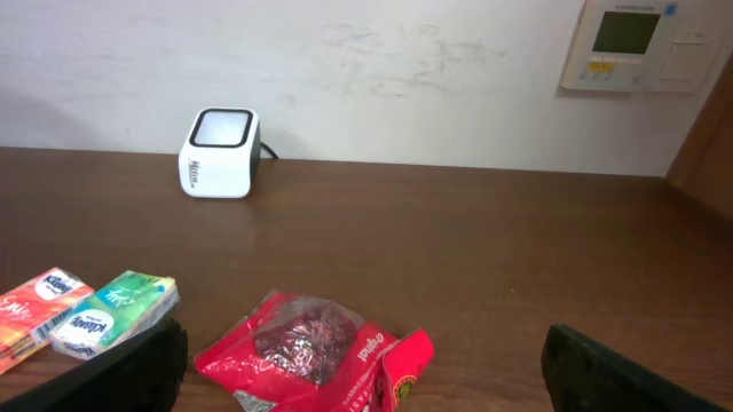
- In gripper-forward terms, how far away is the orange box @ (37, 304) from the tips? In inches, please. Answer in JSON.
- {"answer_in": 5.9}
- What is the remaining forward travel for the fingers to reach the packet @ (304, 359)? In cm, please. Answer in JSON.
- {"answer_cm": 11.0}
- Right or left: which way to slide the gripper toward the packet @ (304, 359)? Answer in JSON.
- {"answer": "left"}
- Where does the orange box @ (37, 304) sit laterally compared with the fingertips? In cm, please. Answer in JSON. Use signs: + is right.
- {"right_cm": -25.0}
